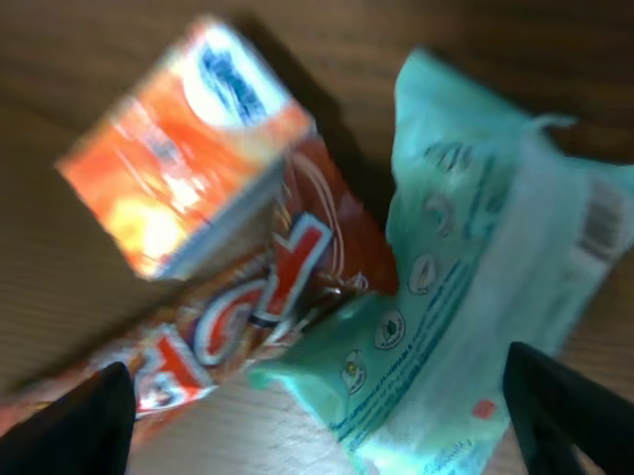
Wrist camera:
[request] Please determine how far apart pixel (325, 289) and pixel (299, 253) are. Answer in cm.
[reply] 1.3 centimetres
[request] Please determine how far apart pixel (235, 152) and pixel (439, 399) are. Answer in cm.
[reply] 8.9 centimetres
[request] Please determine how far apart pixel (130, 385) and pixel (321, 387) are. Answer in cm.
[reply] 5.1 centimetres
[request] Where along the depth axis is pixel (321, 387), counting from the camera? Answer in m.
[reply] 0.116 metres
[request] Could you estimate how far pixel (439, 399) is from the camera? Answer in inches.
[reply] 4.2 inches
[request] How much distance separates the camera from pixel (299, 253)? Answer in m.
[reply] 0.116 metres
